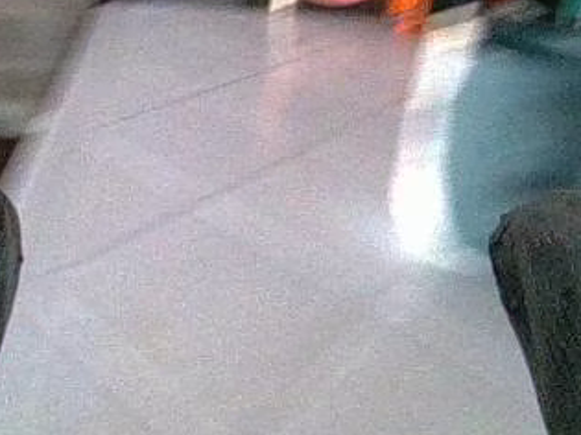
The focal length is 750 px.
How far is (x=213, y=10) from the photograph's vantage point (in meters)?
0.736

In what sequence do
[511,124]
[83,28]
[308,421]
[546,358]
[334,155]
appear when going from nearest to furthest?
1. [546,358]
2. [308,421]
3. [511,124]
4. [334,155]
5. [83,28]

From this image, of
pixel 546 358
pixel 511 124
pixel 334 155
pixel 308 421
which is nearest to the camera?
pixel 546 358

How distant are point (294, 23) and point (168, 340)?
524 millimetres

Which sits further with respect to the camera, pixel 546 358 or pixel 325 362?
pixel 325 362

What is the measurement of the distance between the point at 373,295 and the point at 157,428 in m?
0.112

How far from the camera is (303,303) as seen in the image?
0.288 metres

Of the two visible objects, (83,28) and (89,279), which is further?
(83,28)

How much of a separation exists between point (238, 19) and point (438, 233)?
0.469m

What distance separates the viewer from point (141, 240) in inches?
12.40

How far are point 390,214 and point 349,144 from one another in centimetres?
8.9

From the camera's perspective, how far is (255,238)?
0.328 meters

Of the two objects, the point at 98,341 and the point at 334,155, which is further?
the point at 334,155

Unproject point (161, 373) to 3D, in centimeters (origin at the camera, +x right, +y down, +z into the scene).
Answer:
(-4.3, 5.0, 24.1)

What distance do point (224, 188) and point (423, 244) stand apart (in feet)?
0.329

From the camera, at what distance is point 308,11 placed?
2.493 feet

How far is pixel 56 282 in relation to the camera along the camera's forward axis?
0.914 feet

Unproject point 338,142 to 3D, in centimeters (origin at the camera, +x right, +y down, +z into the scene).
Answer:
(2.7, -4.5, 44.4)

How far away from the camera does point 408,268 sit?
12.63 inches

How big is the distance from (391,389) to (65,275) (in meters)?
0.130

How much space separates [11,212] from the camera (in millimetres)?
96

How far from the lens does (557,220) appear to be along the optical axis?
0.095 m

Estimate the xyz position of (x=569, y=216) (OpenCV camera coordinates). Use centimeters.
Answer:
(3.3, 0.0, 9.5)
